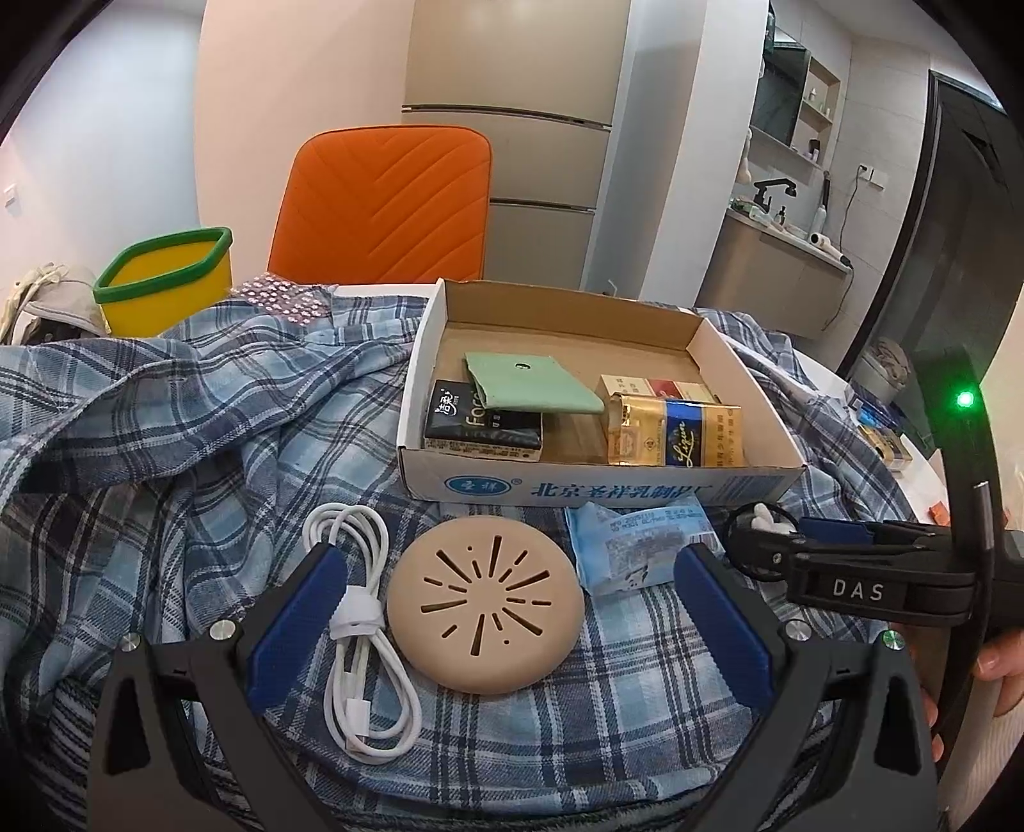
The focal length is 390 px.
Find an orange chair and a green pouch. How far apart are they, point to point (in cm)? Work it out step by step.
Orange chair: pixel (384, 205), depth ≈ 49.5 cm
Green pouch: pixel (532, 383), depth ≈ 23.6 cm
Offset in the image plane ≈ 36.8 cm
Depth offset = 49.5 - 23.6 = 25.9 cm
Straight-line distance = √(offset in the image plane² + depth offset²) = √(36.8² + 25.9²) = 45.0 cm
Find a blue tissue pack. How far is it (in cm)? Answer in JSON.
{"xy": [634, 544], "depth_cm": 16.1}
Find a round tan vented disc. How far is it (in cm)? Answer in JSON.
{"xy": [485, 612], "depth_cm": 14.6}
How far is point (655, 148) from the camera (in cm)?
98.0
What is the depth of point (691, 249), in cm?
111.2
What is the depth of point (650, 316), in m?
0.325
